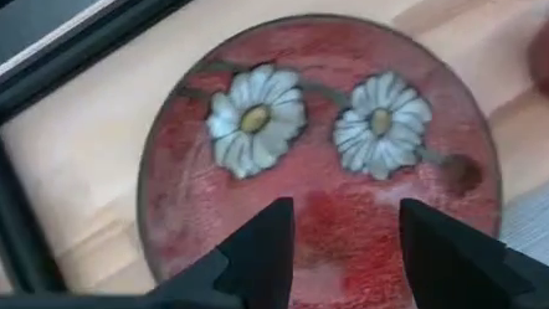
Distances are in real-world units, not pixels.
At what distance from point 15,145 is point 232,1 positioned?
0.631 feet

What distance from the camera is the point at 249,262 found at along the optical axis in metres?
0.069

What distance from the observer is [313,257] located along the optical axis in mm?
244

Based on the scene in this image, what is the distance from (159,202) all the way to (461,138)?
0.189 metres

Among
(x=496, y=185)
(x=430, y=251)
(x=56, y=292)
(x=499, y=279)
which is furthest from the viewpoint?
(x=56, y=292)

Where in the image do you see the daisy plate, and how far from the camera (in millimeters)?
(313, 158), 253 millimeters

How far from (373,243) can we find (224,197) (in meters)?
0.098

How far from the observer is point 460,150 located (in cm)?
22.7

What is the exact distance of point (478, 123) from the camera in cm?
22.0

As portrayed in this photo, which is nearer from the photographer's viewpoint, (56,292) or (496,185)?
(496,185)

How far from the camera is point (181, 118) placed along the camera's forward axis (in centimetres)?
26.7

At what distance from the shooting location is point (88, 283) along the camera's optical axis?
11.28 inches

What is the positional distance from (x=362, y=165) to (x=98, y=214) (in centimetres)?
18.5

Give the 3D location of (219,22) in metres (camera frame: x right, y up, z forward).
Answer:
(-0.039, 0.096, 0.296)

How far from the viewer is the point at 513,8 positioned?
25.3cm

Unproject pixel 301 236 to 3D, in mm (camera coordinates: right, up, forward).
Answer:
(17, -50, 248)

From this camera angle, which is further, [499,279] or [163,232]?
[163,232]

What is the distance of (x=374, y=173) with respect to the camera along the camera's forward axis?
243mm
